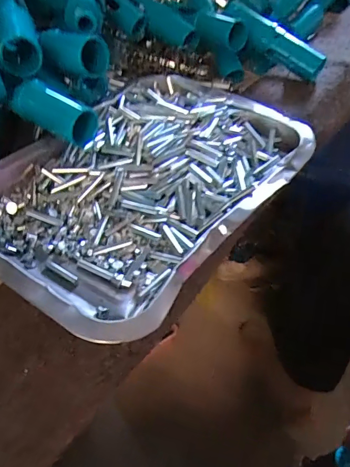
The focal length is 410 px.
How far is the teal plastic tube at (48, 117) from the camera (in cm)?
31.5
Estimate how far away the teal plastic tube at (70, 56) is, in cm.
34.0
